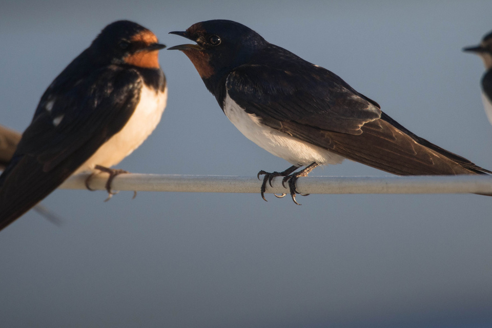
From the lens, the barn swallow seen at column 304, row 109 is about 0.44 meters away.
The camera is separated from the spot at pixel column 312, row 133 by 0.44 meters.
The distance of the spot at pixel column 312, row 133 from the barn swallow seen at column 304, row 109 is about 0.01 meters.
